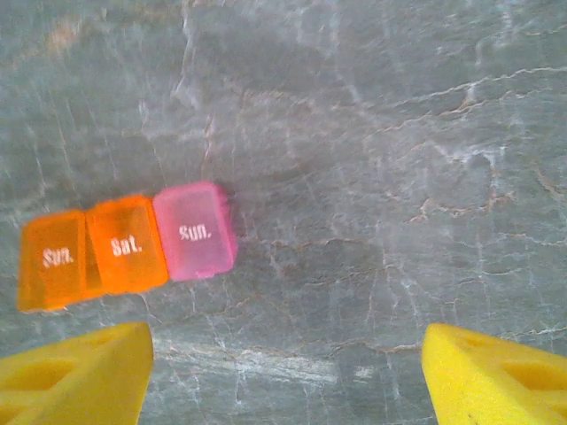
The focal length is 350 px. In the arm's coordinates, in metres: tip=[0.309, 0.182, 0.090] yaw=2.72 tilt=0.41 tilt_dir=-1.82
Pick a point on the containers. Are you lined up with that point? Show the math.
Containers: pixel (128, 248)
Where the gripper would land: (299, 274)
Error right in the picture ≈ -0.071 m
Error up in the picture ≈ 0.016 m
Picture right, in the arm's axes = (cos(yaw), sin(yaw)) = (cos(2.72), sin(2.72)) = (-0.912, 0.409)
Picture up, in the arm's axes = (-sin(yaw), cos(yaw)) = (-0.409, -0.912)
Move = error right · picture right + error up · picture up = -0.071 · (-0.912, 0.409) + 0.016 · (-0.409, -0.912) = (0.058, -0.044) m
Goal = tip + move = (0.309, 0.182) + (0.058, -0.044) = (0.367, 0.138) m
Distance to move = √(0.058² + (-0.044)²) = 0.073 m
Lined up (within 0.02 m)? 0.073 ≥ 0.02, so no
